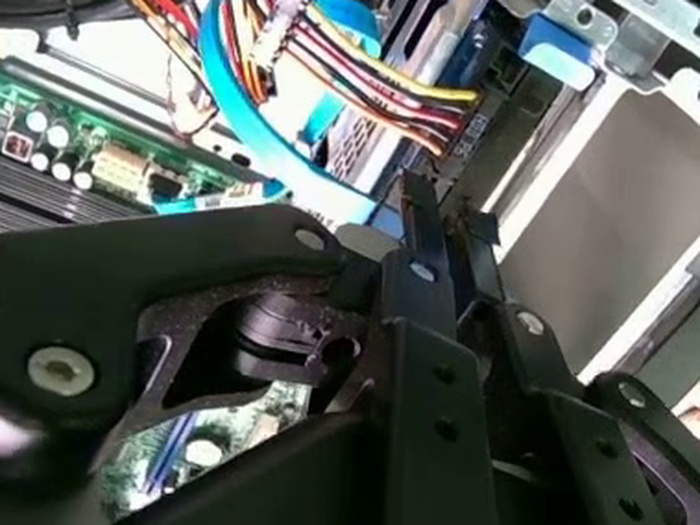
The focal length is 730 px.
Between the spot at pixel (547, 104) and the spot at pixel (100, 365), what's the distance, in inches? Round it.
5 in.
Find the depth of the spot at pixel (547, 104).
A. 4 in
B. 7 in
B
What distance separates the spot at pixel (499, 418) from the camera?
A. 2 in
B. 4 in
B
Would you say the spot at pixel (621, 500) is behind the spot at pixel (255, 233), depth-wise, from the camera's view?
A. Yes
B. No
B
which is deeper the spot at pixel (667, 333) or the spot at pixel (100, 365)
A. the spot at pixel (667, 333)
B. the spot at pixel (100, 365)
A
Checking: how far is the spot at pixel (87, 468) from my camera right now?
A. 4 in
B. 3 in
B
